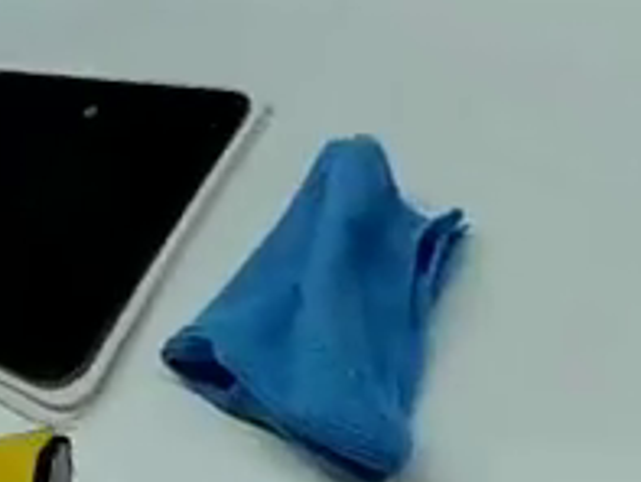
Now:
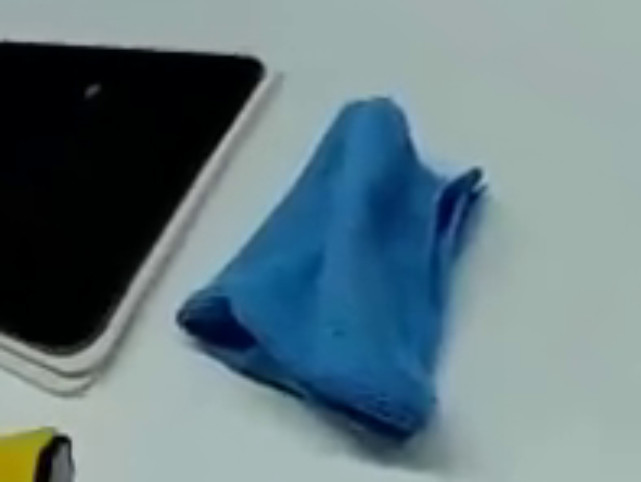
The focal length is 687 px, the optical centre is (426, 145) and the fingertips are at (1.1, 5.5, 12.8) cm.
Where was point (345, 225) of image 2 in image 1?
[325, 265]
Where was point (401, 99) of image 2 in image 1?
[383, 137]
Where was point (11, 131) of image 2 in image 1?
[6, 156]
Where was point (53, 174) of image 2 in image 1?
[45, 203]
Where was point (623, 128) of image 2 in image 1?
[606, 161]
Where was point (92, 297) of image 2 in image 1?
[81, 330]
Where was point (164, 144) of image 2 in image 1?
[154, 175]
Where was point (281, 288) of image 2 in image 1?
[261, 328]
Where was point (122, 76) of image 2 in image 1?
[113, 105]
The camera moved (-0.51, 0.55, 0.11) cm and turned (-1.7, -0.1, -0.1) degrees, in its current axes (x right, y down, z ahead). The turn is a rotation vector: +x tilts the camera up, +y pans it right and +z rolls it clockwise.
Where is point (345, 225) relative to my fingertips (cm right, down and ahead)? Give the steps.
Same point in image 1: (325, 265)
Lens distortion: small
With the camera's turn undone = (325, 265) rotated by (1.7, 0.1, 0.1) degrees = (327, 244)
Shift in y = 244 − 225 = 19 px
Pixels from centre = 244 − 145 = 99 px
Depth = (focal length × move down − pixels from centre × move ahead) / shift = (687 × 0.55 − 99 × 0.11) / 19 = (377.85 − 10.89) / 19 = 366.96 / 19 = 19.3 cm
Right of the camera = (x − centre x) × depth / focal length = (345 − 426) × 19.3 / 687 = -2.3 cm
Down from the camera = (y − centre y) × depth / focal length = (225 − 145) × 19.3 / 687 = 2.2 cm
Offset = (right, down, depth) − fingertips = (-2.3, 2.2, 19.3) − (1.1, 5.5, 12.8) = (-3.4, -3.3, 6.5) cm
Would closing now pinch that exact spot? no
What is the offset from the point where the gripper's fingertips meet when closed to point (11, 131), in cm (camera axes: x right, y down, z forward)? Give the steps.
Same point in image 1: (6, 156)
Lens distortion: too large to triangulate
Estimated depth ≈ 28.3 cm
Right of the camera ≈ -19.7 cm
Down from the camera ≈ -0.6 cm
Offset = (right, down, depth) − fingertips = (-19.7, -0.6, 28.3) − (1.1, 5.5, 12.8) = (-20.8, -6.1, 15.5) cm
Would closing now pinch that exact spot? no
